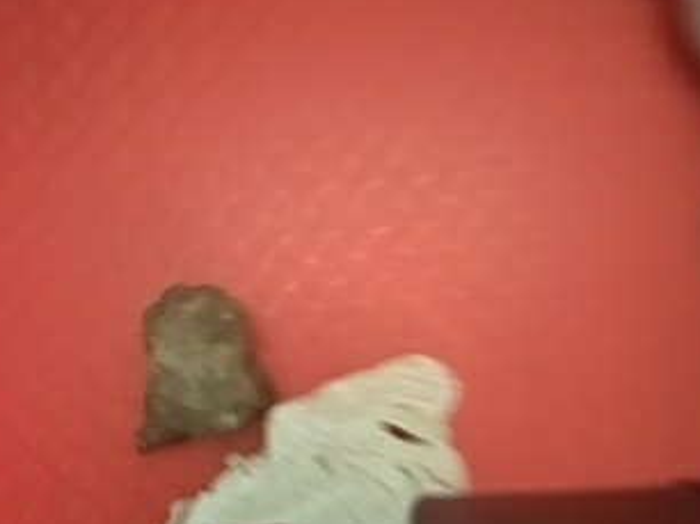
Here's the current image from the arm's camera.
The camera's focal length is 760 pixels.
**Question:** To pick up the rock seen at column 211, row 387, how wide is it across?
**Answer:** 0.024 metres or so.

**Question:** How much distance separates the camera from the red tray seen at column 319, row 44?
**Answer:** Around 0.181 metres.

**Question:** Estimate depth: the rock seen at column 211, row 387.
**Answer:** About 0.164 metres.

